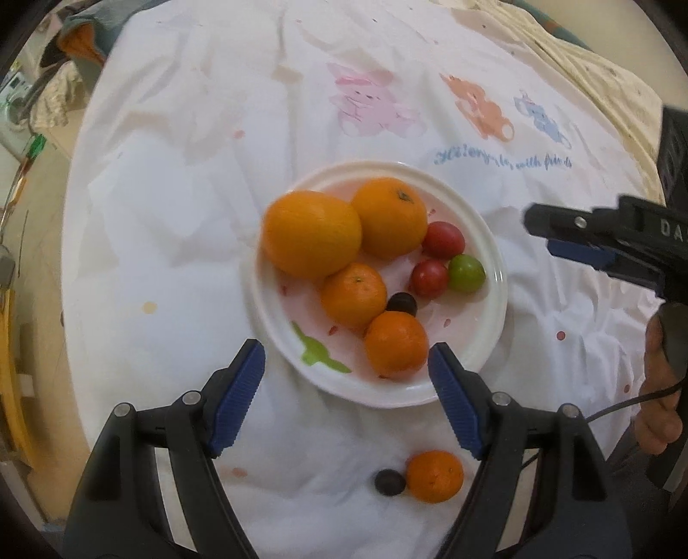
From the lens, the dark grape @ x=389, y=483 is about 143 mm away.
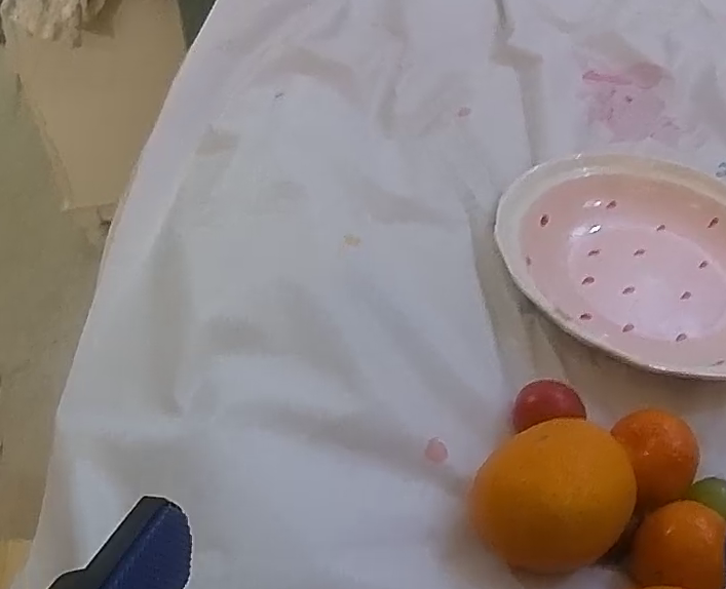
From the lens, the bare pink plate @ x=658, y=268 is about 357 mm away.
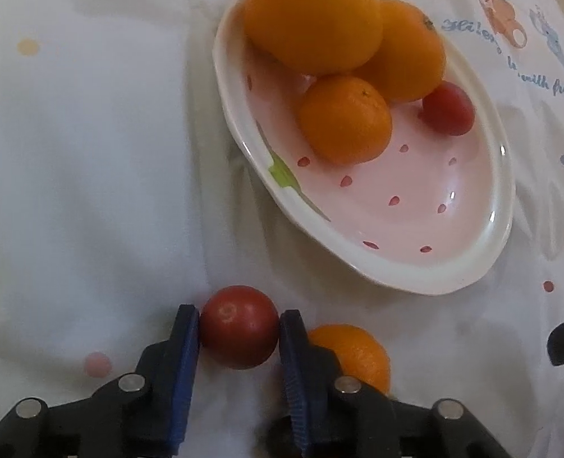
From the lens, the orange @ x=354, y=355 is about 121 mm away.
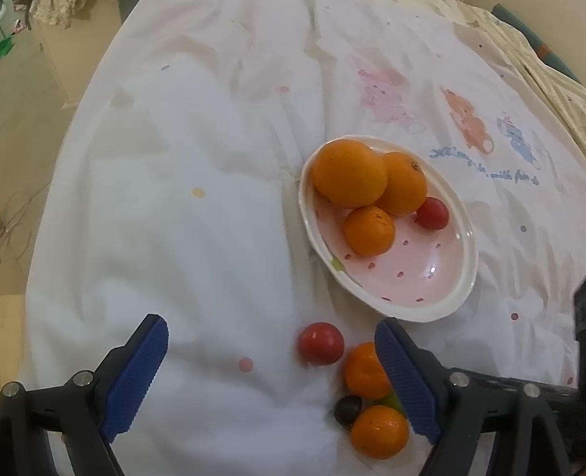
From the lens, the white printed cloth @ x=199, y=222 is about 196 mm away.
